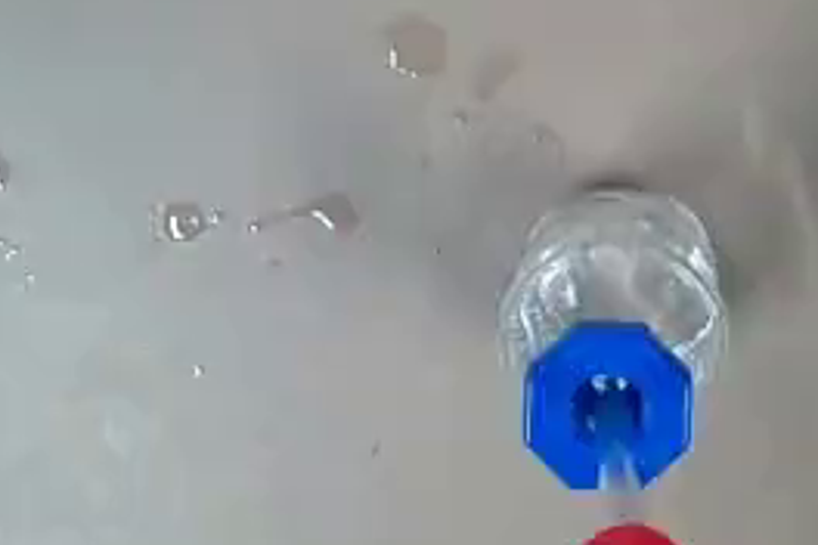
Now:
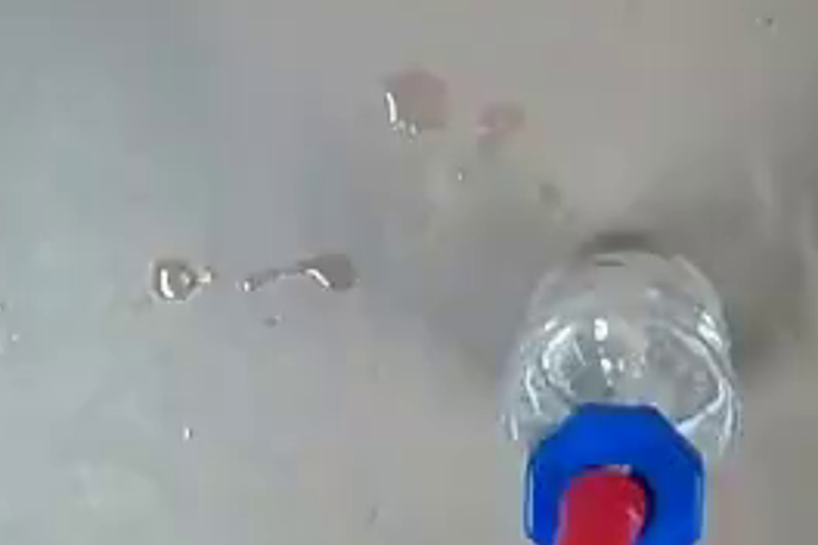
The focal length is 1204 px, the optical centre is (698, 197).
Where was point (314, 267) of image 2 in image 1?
[318, 209]
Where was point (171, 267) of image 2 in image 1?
[181, 211]
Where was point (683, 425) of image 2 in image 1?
[674, 347]
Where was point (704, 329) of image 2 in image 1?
[694, 259]
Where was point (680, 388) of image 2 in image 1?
[671, 314]
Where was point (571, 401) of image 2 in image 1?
[566, 320]
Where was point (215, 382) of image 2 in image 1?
[222, 320]
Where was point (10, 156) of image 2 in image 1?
[22, 102]
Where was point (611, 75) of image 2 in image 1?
[603, 21]
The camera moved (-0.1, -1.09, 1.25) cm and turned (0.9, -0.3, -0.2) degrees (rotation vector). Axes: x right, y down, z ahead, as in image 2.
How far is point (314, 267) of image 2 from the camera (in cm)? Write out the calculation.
Same point in image 1: (318, 209)
Lens distortion: small
Without the rotation = (318, 209) rotated by (-0.9, 0.3, 0.2) degrees = (325, 227)
Disparity in y = 227 - 267 = -40 px
Pixels from centre = 227 - 197 = 30 px
Depth = (focal length * move down - pixels from centre * move ahead) / disparity = (1204 * (-1.09) - 30 * 1.25) / (-40) = (-1312.36 - 37.5) / (-40) = -1349.86 / (-40) = 33.7 cm
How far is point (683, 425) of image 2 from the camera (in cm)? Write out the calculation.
Same point in image 1: (674, 347)
Lens distortion: small
Without the rotation = (674, 347) rotated by (-0.9, 0.3, 0.2) degrees = (680, 366)
Disparity in y = 366 - 425 = -59 px
Pixels from centre = 366 - 197 = 169 px
Depth = (focal length * move down - pixels from centre * move ahead) / disparity = (1204 * (-1.09) - 169 * 1.25) / (-59) = (-1312.36 - 211.25) / (-59) = -1523.61 / (-59) = 25.8 cm
